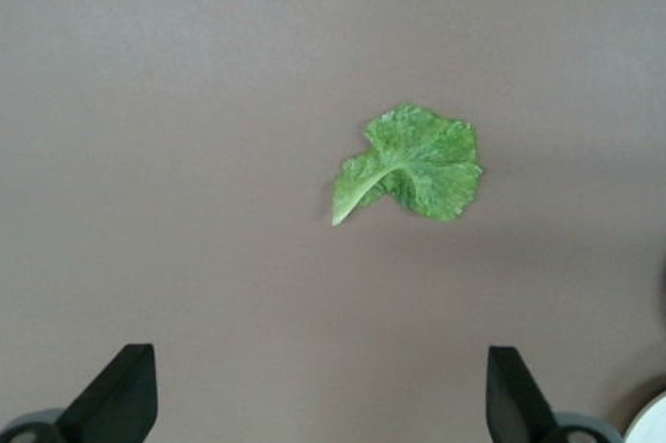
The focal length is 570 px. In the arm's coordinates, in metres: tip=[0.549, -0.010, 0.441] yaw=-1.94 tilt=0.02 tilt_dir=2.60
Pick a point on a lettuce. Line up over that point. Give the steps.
Lettuce: at (420, 159)
Spot straight below the gripper: (349, 178)
Offset right in the picture ≈ 0.075 m
Offset up in the picture ≈ 0.020 m
Picture right, in the arm's axes = (cos(yaw), sin(yaw)) = (cos(-1.94), sin(-1.94)) = (-0.361, -0.933)
Picture up, in the arm's axes = (-sin(yaw), cos(yaw)) = (0.933, -0.361)
Move = offset right × picture right + offset up × picture up = 0.075 × (-0.361, -0.933) + 0.020 × (0.933, -0.361) = (-0.008, -0.077) m
Target = tip + move = (0.549, -0.010) + (-0.008, -0.077) = (0.541, -0.087) m
Length of the move = √((-0.008)² + (-0.077)²) = 0.077 m
Lined up before the move (within 0.02 m)? 0.077 ≥ 0.02, so no
